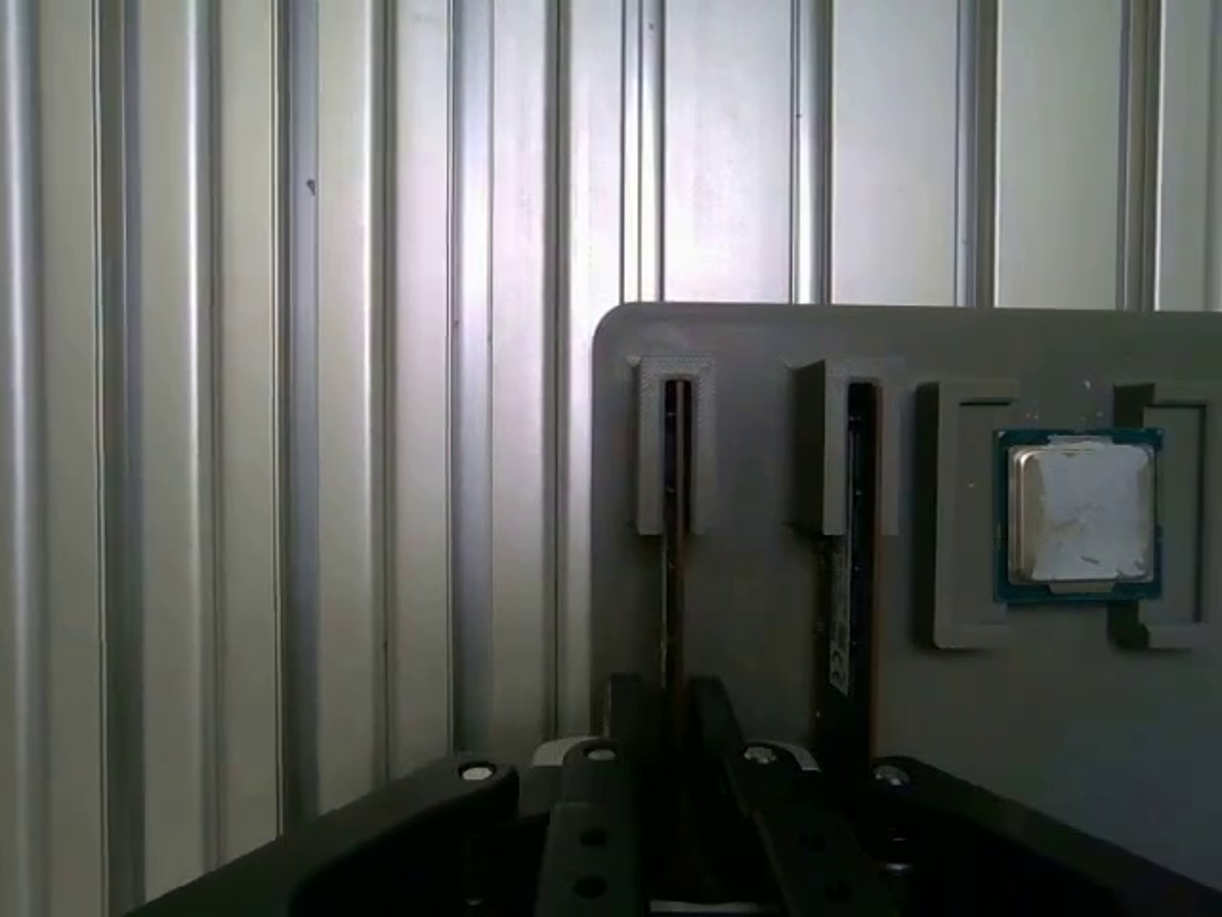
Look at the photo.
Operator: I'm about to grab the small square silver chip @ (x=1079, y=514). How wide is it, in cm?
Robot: 3.2
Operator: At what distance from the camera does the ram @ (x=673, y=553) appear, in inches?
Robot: 5.9
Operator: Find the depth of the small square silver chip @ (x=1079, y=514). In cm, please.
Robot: 15.8
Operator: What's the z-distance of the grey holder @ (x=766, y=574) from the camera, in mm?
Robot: 167
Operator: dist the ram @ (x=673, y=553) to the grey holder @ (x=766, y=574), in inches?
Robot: 1.1
